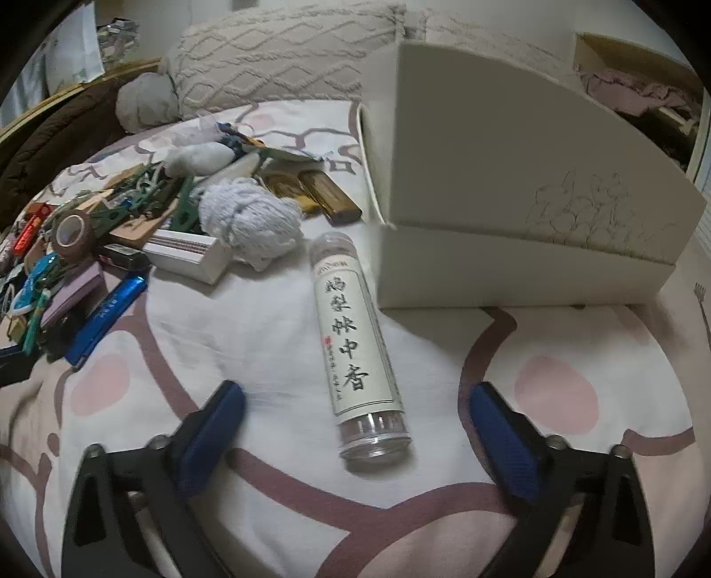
1. Range to the spot at <401, 169>?
8.3 centimetres.
2. Relative to the camera, is the spot at <206, 364> farther off than the spot at <329, 133>? Return a boolean.
False
3. Depth of the spot at <308, 209> from the viewer?
17.5 centimetres.
4. How far off is the spot at <268, 261> from the spot at <481, 369>?
11.9 centimetres.
